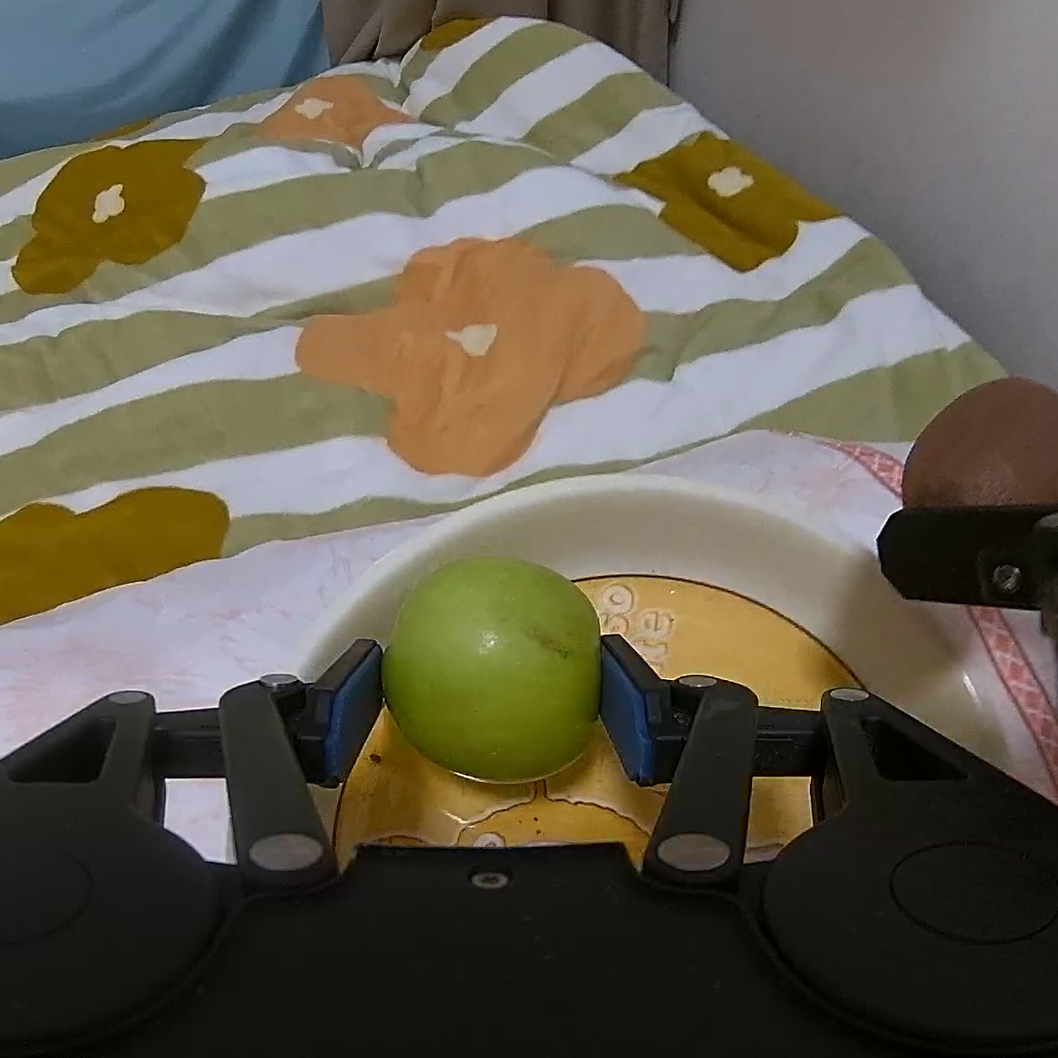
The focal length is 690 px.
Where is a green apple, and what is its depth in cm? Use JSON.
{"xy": [494, 646], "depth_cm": 13.1}
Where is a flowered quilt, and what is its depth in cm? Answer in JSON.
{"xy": [473, 265], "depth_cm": 59.2}
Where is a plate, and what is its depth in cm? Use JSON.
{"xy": [721, 583], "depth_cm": 20.0}
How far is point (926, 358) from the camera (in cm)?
48.3
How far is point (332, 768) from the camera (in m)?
0.105
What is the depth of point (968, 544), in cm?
10.2
